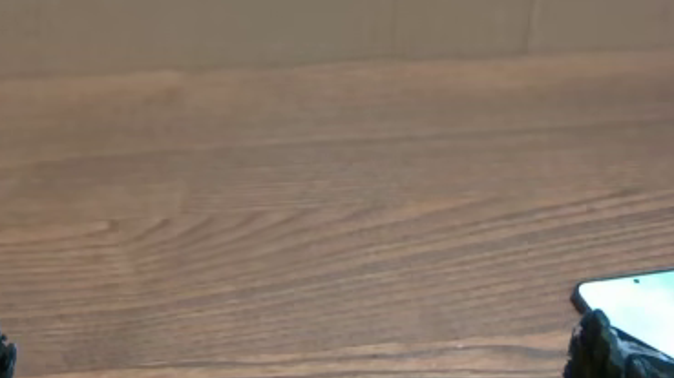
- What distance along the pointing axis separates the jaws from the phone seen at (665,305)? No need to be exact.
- approx. 0.17 m
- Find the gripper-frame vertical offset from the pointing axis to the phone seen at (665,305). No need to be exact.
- down by 0.15 m
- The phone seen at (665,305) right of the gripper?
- yes
